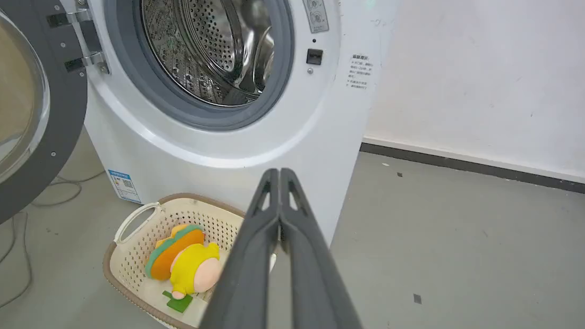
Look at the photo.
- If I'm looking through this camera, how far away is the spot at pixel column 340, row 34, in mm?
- roughly 357 millimeters
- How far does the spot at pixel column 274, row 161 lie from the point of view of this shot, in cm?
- roughly 50.2 centimeters
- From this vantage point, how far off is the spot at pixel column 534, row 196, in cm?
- roughly 91.8 centimeters
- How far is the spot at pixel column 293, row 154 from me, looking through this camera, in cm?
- roughly 48.5 centimeters
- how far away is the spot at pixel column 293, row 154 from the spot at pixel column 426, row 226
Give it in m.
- roughly 0.526 meters
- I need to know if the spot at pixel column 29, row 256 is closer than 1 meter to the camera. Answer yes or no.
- yes
